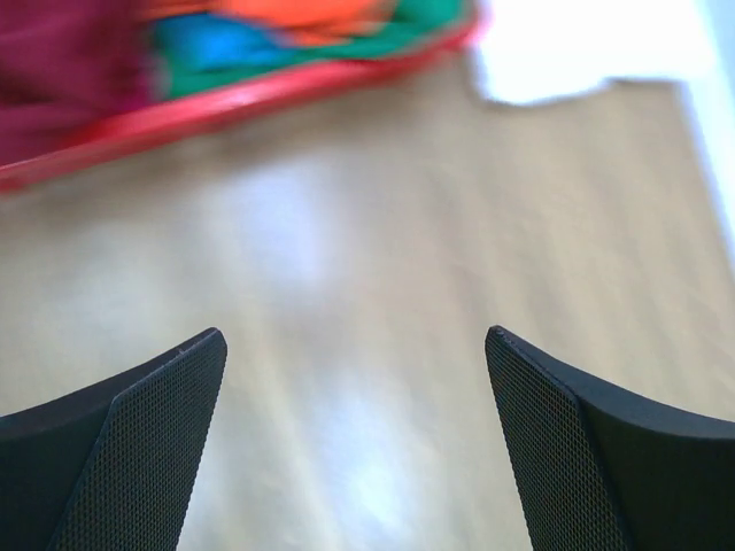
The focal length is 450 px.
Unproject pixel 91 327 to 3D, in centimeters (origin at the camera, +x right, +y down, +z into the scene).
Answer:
(-20.1, 3.6, 32.1)

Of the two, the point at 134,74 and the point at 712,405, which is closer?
the point at 134,74

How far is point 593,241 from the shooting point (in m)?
0.428

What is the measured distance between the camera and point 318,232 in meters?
0.366

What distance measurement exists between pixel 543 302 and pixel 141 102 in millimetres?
353

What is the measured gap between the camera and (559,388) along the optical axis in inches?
3.62

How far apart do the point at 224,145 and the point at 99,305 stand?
0.152m

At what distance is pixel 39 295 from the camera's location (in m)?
0.315

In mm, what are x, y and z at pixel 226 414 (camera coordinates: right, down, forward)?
(-109, 103, 339)

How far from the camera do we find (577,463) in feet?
0.276

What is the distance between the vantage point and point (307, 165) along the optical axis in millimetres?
367

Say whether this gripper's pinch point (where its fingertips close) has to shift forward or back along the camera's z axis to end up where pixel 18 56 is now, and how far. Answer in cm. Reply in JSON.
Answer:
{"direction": "forward", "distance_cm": 5.1}

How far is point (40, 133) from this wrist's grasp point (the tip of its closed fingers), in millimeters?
206

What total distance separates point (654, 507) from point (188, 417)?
106 mm

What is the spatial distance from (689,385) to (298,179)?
42.8 centimetres

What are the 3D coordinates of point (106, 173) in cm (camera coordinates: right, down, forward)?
(-19.6, -7.7, 33.1)

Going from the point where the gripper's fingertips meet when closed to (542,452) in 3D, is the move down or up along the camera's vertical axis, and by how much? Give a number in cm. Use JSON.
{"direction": "down", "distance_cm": 2.0}

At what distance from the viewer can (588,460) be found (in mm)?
79

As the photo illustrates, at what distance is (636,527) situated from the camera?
0.221ft

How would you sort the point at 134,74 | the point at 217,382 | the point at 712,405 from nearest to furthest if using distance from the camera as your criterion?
the point at 217,382
the point at 134,74
the point at 712,405

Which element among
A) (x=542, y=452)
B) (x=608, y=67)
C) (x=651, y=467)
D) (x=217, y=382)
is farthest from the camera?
(x=608, y=67)

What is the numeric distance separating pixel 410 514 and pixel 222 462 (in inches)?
6.21

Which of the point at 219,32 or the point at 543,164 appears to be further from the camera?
the point at 543,164

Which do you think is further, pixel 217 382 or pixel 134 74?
pixel 134 74

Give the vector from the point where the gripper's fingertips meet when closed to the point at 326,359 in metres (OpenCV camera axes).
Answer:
(-0.029, 0.046, 0.211)

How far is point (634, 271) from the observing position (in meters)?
0.438
